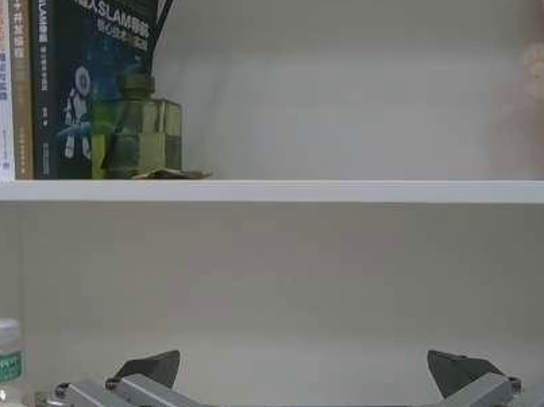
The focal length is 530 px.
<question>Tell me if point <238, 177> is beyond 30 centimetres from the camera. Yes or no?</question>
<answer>yes</answer>
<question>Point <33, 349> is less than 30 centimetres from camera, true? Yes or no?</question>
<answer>no</answer>
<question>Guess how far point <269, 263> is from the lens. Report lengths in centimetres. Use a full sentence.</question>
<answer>Point <269, 263> has a depth from the camera of 69.5 centimetres.</answer>
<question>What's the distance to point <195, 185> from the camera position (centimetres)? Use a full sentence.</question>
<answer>The z-distance from the camera to point <195, 185> is 45.7 centimetres.</answer>
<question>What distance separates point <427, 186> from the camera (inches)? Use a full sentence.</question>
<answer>From the lens, point <427, 186> is about 17.1 inches away.</answer>
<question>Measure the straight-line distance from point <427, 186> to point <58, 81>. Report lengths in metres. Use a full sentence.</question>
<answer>A string stretched from point <427, 186> to point <58, 81> would measure 0.368 metres.</answer>
